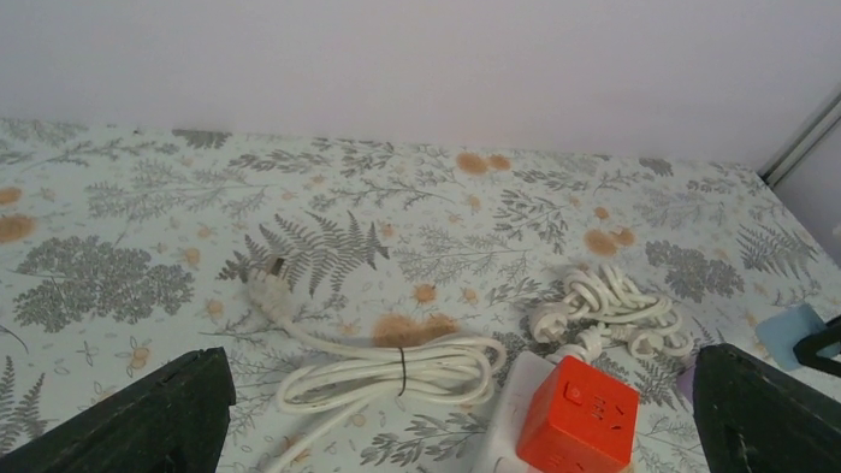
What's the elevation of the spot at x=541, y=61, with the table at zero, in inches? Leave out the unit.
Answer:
5.4
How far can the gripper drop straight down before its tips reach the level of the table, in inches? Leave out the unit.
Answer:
12.4
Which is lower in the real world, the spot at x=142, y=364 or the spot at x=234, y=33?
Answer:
spot at x=142, y=364
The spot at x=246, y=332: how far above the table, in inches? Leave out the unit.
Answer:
0.0
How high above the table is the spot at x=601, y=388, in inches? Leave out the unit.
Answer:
3.5
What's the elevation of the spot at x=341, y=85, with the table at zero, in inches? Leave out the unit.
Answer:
3.0
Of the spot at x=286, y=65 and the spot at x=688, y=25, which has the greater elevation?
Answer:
spot at x=688, y=25
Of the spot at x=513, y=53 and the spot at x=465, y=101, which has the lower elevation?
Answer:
spot at x=465, y=101
